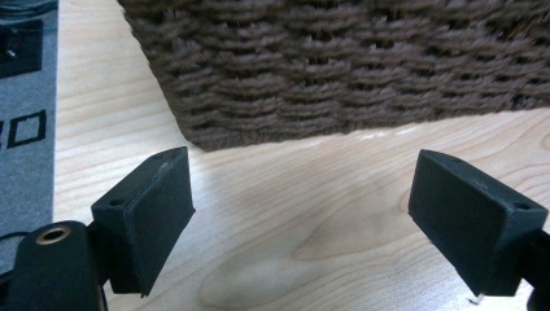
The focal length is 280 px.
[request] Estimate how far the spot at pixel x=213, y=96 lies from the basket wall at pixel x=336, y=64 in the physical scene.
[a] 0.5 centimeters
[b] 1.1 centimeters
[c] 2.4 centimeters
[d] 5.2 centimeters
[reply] d
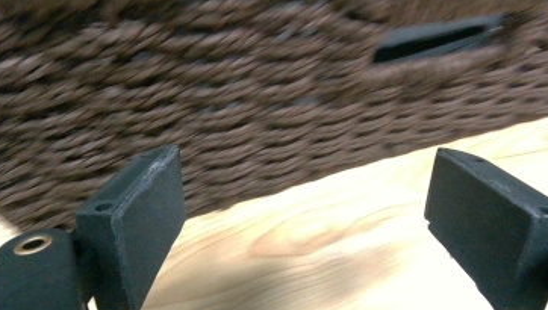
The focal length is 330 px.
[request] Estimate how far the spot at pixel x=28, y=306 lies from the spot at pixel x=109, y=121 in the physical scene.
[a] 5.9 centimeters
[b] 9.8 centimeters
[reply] b
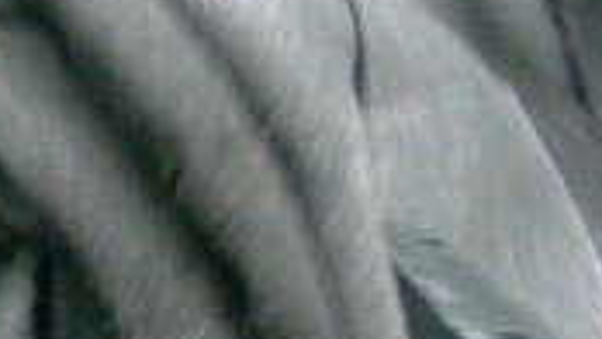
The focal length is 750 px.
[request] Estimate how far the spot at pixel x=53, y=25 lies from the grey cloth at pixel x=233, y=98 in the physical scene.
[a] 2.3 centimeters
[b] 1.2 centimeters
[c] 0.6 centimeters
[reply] a
